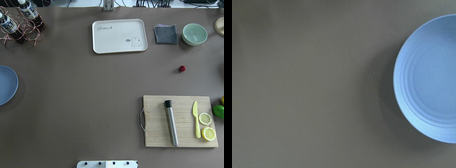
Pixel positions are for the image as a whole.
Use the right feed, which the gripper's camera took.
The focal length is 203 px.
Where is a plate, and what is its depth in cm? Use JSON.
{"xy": [436, 80], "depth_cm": 37.9}
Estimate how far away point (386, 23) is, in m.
0.378
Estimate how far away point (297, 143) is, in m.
0.378
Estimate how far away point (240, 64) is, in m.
0.374
